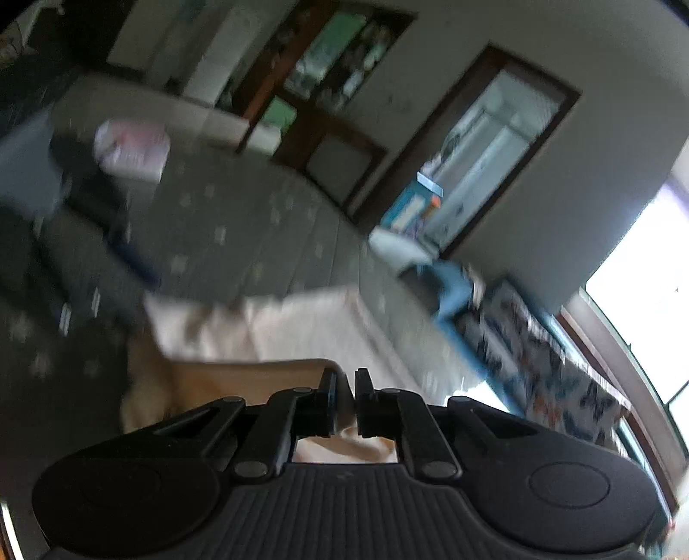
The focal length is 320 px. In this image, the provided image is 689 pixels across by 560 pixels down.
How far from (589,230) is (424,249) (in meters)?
2.56

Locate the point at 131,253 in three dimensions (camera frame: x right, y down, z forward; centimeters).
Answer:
(-15.7, -3.4, 19.7)

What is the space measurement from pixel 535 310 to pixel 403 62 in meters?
2.34

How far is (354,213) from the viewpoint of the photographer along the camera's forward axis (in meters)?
2.65

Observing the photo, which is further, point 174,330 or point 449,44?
point 449,44

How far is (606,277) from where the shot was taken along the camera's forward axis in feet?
6.49

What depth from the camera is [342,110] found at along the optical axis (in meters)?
2.58

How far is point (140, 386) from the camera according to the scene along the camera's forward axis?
0.612ft

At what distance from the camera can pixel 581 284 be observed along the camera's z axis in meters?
1.59

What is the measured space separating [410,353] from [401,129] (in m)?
2.41

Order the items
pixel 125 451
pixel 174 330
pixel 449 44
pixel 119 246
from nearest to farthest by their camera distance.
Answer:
pixel 125 451 < pixel 119 246 < pixel 174 330 < pixel 449 44

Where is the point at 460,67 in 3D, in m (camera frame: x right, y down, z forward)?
(0.938, -1.862, 1.958)

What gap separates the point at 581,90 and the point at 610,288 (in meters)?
1.57

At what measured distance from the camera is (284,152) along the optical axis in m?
2.94

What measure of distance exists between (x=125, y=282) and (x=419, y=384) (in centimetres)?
37.8

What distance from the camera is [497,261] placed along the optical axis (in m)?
1.92

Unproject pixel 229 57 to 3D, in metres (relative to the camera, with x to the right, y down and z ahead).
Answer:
(-1.492, -3.136, 3.094)

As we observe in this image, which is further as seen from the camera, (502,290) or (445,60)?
(445,60)

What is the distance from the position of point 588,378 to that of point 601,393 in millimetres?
125

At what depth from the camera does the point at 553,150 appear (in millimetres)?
1607

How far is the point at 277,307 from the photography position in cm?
36.6

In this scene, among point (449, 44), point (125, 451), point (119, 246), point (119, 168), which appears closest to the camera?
point (125, 451)

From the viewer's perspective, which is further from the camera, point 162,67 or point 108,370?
point 162,67
